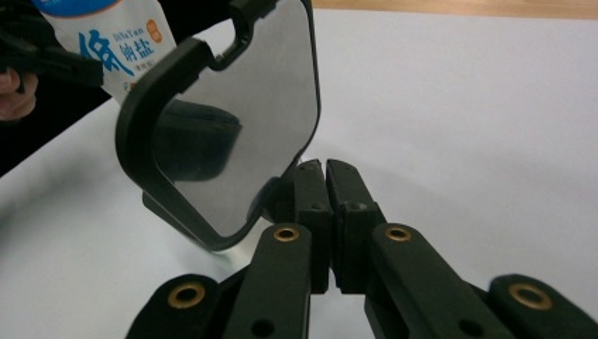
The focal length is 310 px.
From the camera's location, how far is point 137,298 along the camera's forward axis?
0.739ft

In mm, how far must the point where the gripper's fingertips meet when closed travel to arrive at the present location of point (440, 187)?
125

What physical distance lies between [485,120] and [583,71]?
0.263 feet

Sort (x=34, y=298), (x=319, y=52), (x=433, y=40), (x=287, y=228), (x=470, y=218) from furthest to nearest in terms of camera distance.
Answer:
(x=319, y=52) > (x=433, y=40) > (x=34, y=298) > (x=470, y=218) > (x=287, y=228)

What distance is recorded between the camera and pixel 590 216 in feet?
0.536

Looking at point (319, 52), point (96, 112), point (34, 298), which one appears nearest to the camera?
point (34, 298)

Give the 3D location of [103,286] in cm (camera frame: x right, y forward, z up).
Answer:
(-15.6, 24.4, -9.4)

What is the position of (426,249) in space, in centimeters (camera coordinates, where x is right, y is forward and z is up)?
(2.8, 6.6, -1.7)

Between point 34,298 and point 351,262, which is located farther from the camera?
point 34,298

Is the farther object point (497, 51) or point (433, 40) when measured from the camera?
point (433, 40)

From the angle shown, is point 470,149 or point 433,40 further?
point 433,40

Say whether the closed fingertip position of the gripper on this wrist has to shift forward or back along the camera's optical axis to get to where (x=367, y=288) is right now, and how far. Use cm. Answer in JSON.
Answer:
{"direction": "back", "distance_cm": 3.4}

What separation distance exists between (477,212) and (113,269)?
27.6 centimetres

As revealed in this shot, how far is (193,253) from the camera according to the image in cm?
23.5

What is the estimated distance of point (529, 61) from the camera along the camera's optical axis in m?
0.249

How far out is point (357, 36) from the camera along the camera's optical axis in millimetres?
363

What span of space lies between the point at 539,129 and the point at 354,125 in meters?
0.130

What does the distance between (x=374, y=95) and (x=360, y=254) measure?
231 mm

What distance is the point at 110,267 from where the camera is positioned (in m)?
0.254

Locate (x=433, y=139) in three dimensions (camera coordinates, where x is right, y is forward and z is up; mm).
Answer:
(102, 230, 22)

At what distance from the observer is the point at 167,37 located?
25.8 cm

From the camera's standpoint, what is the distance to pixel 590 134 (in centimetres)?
19.2

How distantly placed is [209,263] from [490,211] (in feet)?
0.624

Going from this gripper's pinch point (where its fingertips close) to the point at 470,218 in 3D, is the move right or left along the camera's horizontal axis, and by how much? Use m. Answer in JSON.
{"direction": "right", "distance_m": 0.095}

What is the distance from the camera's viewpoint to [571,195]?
0.568ft

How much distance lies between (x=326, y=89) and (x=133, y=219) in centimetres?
22.4

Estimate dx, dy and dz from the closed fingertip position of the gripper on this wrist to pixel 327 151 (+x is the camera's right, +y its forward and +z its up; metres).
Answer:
(0.016, 0.146, 0.021)
